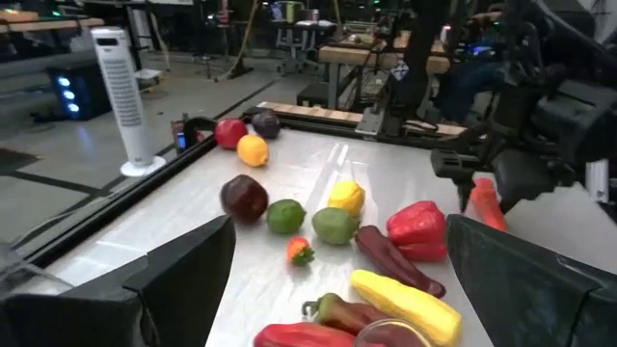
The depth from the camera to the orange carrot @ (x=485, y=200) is forty-six centimetres.
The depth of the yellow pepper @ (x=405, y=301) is thirty-one centimetres.
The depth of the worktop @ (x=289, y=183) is fifty-five centimetres.
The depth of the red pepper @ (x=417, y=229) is thirty-eight centimetres.
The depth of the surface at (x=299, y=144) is seventy centimetres.
